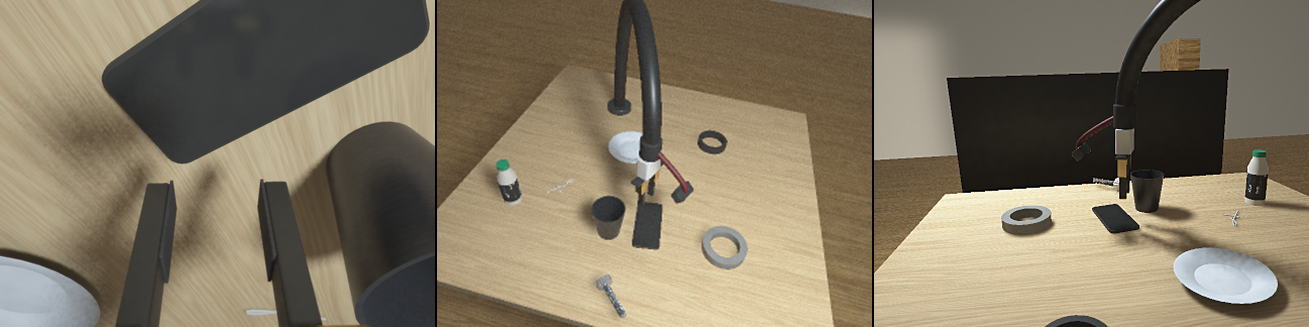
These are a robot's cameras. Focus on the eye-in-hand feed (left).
how far is it the plate near (42, 298) to the cup near (387, 223)
Roughly is fine. Answer in a sentence. Answer: The segment joining the plate near (42, 298) and the cup near (387, 223) has a length of 31 cm.
how far is it the phone near (253, 65) to the spot at (212, 154)
Roughly is fine. Answer in a sentence. Answer: The segment joining the phone near (253, 65) and the spot at (212, 154) has a length of 7 cm.
how far is it the spot at (191, 207) to the spot at (100, 270)
Roughly is fine. Answer in a sentence. Answer: The segment joining the spot at (191, 207) and the spot at (100, 270) has a length of 12 cm.
how far is it the spot at (42, 156) to the spot at (381, 7)
Roughly is fine. Answer in a sentence. Answer: The segment joining the spot at (42, 156) and the spot at (381, 7) has a length of 20 cm.
